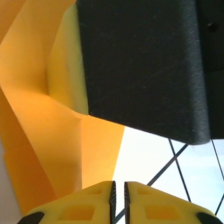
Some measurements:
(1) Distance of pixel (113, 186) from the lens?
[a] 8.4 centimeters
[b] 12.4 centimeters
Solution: [a] 8.4 centimeters
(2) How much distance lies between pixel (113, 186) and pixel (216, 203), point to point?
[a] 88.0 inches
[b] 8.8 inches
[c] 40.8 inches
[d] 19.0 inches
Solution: [b] 8.8 inches
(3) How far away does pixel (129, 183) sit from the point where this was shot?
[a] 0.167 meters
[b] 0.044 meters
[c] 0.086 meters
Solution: [c] 0.086 meters
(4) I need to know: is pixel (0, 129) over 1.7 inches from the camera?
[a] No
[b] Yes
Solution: [b] Yes
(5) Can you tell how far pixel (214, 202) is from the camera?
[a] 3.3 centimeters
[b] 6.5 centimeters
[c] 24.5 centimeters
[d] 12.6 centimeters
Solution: [c] 24.5 centimeters
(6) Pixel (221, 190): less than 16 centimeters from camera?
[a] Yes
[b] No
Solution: [b] No
